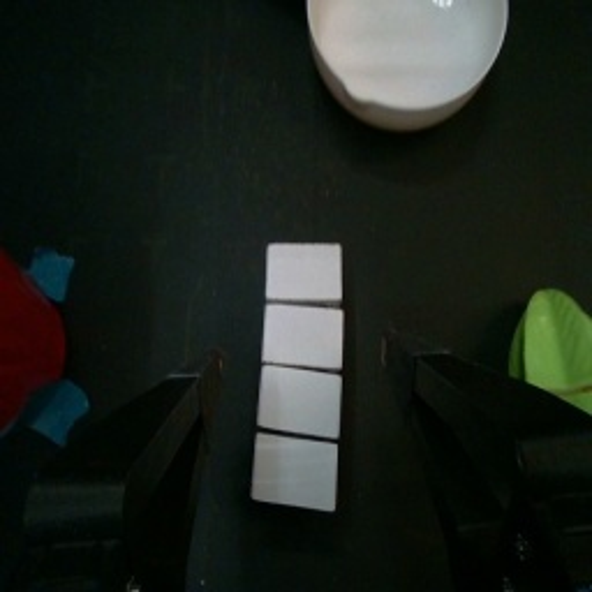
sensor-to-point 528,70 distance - 24.6 centimetres
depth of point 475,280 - 21.7 centimetres
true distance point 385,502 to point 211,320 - 12.4 centimetres
